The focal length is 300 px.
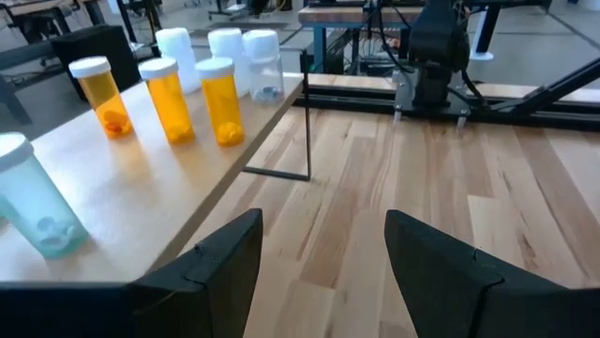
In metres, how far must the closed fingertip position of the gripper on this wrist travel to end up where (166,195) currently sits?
0.128

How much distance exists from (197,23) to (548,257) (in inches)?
215.07

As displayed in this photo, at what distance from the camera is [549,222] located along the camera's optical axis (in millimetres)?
341

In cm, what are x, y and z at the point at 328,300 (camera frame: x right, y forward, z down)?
(2.5, 28.4, 12.1)

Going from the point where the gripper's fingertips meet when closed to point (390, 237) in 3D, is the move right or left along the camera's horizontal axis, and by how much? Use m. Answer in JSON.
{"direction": "right", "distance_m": 0.020}

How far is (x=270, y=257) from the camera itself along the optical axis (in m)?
0.329

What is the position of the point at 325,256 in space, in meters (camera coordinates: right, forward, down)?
(0.025, 0.324, 0.091)

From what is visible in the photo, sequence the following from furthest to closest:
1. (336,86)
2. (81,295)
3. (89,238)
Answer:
1. (336,86)
2. (89,238)
3. (81,295)

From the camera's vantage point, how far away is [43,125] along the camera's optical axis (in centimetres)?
257.6

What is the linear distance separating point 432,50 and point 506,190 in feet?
0.784

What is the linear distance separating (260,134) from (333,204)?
0.171 m

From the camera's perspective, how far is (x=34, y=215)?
0.144 meters

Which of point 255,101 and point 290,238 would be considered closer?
point 255,101

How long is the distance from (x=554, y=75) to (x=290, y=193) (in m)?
3.137

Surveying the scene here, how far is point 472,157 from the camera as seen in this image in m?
0.449

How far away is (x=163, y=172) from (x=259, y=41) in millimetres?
140

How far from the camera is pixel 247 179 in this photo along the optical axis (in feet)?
1.452

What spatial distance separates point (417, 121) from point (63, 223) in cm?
52.1

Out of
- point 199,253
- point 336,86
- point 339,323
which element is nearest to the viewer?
point 199,253

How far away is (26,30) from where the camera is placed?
127.64 inches

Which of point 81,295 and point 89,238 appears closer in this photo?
point 81,295

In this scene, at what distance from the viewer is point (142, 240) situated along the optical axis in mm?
164

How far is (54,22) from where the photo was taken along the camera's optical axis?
3.365 m

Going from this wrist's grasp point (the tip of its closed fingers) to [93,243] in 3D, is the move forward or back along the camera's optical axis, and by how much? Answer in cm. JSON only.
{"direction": "forward", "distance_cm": 5.5}

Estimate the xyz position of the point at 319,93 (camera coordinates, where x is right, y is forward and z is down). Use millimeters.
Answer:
(36, 644, -165)

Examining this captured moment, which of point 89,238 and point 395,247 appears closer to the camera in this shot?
point 395,247

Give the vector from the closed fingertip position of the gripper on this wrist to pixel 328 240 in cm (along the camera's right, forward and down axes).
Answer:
(2.0, 23.2, 5.9)
